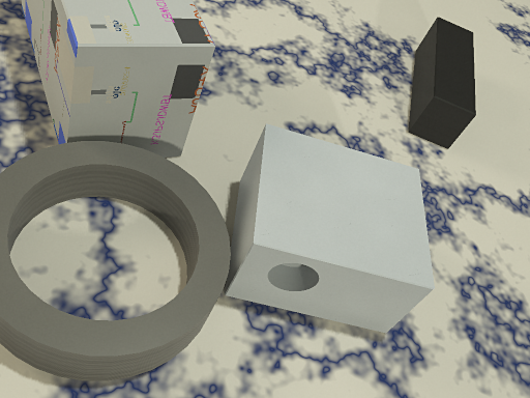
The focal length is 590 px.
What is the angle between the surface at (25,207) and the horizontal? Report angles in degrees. 90
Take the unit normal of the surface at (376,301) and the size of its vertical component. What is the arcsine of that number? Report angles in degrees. 0
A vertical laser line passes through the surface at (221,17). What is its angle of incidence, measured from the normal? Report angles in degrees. 0
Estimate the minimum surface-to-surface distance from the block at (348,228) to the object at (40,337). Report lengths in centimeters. 0.4
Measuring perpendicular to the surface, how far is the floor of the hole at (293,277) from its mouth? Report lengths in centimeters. 1.3
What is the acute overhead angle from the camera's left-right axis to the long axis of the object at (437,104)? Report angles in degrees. 77
